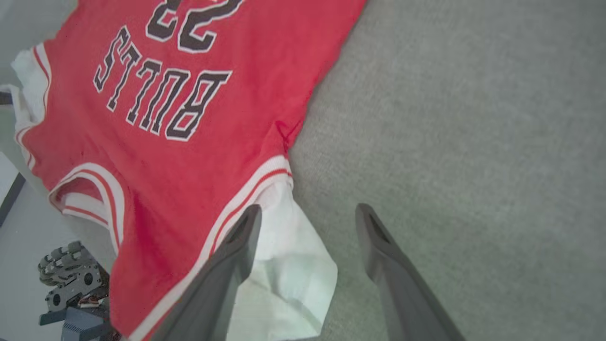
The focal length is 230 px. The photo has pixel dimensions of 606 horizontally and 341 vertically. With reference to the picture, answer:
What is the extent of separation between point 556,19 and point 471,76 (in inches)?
3.02

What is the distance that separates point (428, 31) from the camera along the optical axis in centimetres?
16.0

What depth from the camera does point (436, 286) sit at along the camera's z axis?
133mm

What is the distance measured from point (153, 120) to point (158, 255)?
11.3cm

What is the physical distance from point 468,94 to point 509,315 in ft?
0.43

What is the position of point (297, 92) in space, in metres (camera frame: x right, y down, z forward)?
(-0.004, -0.054, 0.169)

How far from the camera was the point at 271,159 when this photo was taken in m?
0.15

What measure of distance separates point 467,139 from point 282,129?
0.12 meters

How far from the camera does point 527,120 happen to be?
137 millimetres

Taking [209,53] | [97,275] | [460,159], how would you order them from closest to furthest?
[460,159] < [209,53] < [97,275]

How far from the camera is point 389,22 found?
0.548 feet

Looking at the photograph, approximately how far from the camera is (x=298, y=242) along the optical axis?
14.7 centimetres

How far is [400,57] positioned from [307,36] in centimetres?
6.9

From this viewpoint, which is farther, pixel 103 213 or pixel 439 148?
pixel 103 213

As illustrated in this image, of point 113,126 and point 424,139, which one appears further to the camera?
point 113,126

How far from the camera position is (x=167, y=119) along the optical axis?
196 mm

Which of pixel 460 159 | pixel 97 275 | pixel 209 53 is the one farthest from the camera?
pixel 97 275

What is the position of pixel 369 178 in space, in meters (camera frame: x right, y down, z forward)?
(0.043, 0.007, 0.150)

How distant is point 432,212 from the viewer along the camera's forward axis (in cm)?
13.8

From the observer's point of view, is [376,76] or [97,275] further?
[97,275]

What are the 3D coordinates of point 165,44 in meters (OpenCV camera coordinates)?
(-0.126, -0.113, 0.211)

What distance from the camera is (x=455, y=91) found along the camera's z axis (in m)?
0.15

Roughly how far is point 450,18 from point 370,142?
0.11 m
